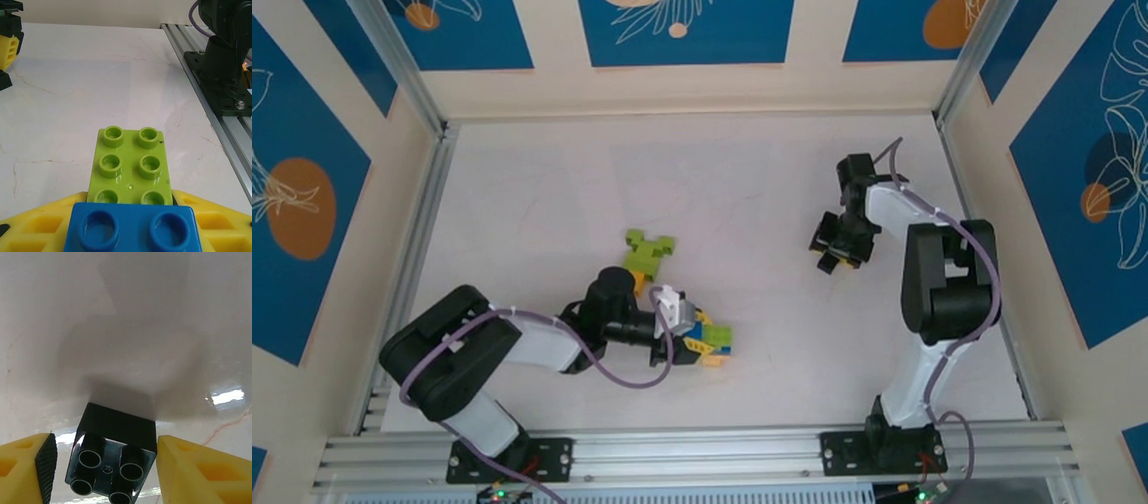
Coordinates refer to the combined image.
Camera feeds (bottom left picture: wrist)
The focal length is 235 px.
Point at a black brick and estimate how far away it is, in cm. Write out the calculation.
Location: (112, 447)
Edge pixels: (73, 445), (151, 467)
Apparent span = sqrt((151 - 73)^2 + (467 - 445)^2) = 81 px
Real span: about 3.1 cm
Distance = focal length * real span / apparent span = 235 * 3.1 / 81 = 9.0 cm
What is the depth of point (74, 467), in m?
0.09
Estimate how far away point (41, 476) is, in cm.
7.6
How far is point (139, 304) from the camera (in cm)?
8.5
